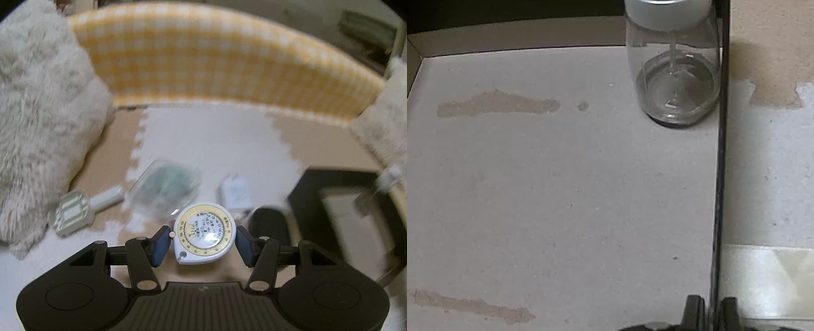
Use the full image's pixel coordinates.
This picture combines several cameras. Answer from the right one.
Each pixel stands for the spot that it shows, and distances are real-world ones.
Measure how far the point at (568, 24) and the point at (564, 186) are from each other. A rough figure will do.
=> The point at (564, 186) lies at a distance from the point at (568, 24) of about 87 millimeters.
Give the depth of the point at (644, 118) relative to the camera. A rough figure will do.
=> From the look of it, the point at (644, 118) is 229 millimeters from the camera.
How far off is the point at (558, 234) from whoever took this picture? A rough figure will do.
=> The estimated depth of the point at (558, 234) from the camera is 213 millimeters.
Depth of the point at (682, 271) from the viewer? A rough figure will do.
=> The point at (682, 271) has a depth from the camera of 194 millimeters.
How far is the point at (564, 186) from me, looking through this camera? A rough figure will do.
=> The z-distance from the camera to the point at (564, 186) is 223 millimeters.
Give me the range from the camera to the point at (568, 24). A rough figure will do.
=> The camera is separated from the point at (568, 24) by 241 millimeters.
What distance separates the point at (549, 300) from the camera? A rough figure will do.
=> The image puts the point at (549, 300) at a depth of 201 millimeters.
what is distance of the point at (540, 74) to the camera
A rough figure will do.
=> The camera depth at the point at (540, 74) is 254 millimeters.
